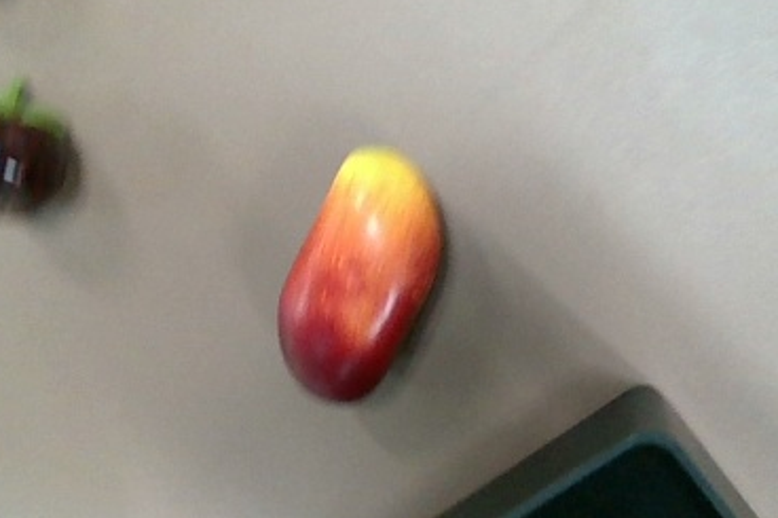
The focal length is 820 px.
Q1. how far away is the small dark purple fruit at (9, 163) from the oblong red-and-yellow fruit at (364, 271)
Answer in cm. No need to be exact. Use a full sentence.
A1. Measured in 3D, the distance from the oblong red-and-yellow fruit at (364, 271) to the small dark purple fruit at (9, 163) is 20 cm.

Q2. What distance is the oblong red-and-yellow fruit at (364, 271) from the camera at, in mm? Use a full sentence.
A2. The oblong red-and-yellow fruit at (364, 271) lies at roughly 361 mm from the camera.

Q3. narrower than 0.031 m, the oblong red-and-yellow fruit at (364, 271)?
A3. no

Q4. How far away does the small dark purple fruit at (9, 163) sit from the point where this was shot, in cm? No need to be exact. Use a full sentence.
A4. The small dark purple fruit at (9, 163) appears at a camera distance of 41 cm.

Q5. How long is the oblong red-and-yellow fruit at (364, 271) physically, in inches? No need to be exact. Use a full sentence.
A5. The longest measurement of the oblong red-and-yellow fruit at (364, 271) is around 4 in.

